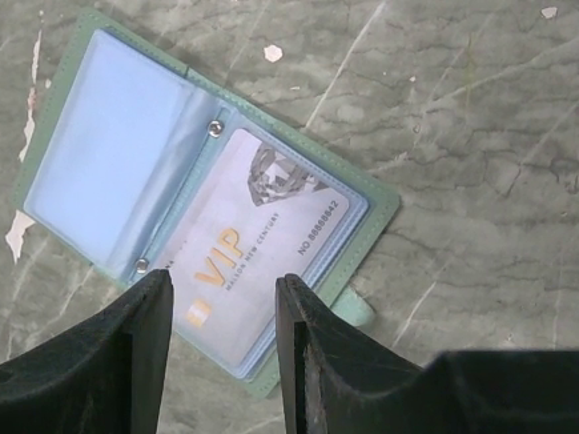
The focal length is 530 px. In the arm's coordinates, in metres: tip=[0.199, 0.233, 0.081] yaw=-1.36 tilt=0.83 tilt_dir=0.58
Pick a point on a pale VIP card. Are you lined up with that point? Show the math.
Pale VIP card: at (257, 220)
Where the gripper would land, going straight down: (294, 245)
Gap right in the image: about -0.015 m
Gap up in the image: about 0.009 m
Image right, in the arm's axes = (cos(yaw), sin(yaw)) = (cos(-1.36), sin(-1.36)) = (0.209, -0.978)
Image up, in the arm's axes = (-sin(yaw), cos(yaw)) = (0.978, 0.209)
Move = gap right * image right + gap up * image up = -0.015 * (0.209, -0.978) + 0.009 * (0.978, 0.209) = (0.006, 0.017) m
Target = tip + move = (0.199, 0.233) + (0.006, 0.017) = (0.205, 0.250) m
Length of the move = sqrt(0.006^2 + 0.017^2) = 0.018 m
Lined up (within 0.02 m)? 0.018 < 0.02, so yes
